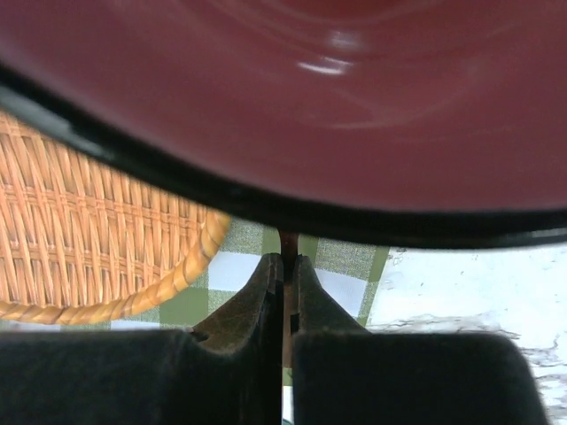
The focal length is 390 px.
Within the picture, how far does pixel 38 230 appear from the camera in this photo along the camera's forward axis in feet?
0.540

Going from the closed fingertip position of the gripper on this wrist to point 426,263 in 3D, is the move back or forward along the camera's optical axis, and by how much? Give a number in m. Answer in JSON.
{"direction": "forward", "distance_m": 0.036}

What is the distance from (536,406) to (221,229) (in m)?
0.125

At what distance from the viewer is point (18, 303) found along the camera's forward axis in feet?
0.589

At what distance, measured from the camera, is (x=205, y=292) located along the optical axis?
0.195 metres

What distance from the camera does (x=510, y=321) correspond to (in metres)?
0.209

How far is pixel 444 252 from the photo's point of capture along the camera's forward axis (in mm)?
182

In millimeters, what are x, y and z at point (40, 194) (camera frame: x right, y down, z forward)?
(-96, -7, 157)

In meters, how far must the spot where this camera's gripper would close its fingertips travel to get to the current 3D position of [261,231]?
0.030

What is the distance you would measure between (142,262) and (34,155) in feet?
0.187

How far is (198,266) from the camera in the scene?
0.512 ft

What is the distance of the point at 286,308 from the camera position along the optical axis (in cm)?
9.7

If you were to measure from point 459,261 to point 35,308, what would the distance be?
7.89 inches

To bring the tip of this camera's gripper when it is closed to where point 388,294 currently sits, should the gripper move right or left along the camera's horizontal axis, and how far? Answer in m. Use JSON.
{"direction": "right", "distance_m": 0.052}

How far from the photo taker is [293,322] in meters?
0.084

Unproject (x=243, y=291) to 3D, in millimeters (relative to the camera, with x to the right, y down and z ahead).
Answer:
(-11, 21, 104)

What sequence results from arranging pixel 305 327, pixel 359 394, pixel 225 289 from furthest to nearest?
1. pixel 225 289
2. pixel 305 327
3. pixel 359 394

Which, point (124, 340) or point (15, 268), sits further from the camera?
point (15, 268)

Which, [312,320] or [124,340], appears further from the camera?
[312,320]

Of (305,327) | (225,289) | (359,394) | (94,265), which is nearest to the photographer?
(359,394)

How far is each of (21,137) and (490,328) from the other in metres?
0.243

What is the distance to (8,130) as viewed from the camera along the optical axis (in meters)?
0.143

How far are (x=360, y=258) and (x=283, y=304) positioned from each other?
7.6 centimetres

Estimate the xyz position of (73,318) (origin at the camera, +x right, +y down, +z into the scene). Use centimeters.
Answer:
(-9.5, 4.8, 17.9)

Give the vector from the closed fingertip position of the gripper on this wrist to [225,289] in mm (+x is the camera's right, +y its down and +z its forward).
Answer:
(-32, 19, 44)

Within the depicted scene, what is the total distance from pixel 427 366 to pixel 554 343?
250 mm

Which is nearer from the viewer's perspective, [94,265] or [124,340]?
[124,340]
